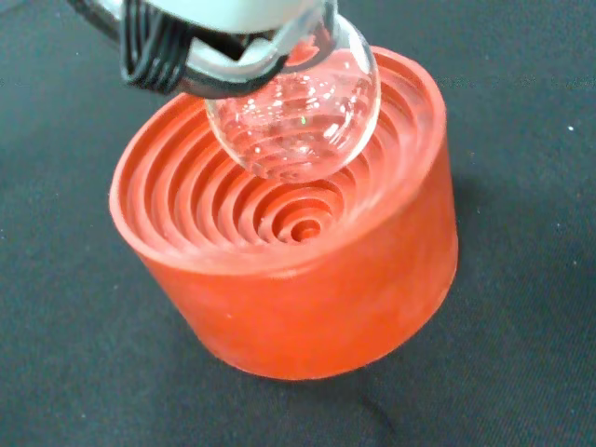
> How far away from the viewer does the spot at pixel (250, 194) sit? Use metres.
0.183 m.
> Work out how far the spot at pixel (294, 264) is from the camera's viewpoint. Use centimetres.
12.5 cm.
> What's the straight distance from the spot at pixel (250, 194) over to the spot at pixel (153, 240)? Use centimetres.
4.3 cm.
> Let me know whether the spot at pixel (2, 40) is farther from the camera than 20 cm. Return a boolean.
True
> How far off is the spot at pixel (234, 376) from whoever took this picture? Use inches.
6.6 in.
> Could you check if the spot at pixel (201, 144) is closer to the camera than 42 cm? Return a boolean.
True
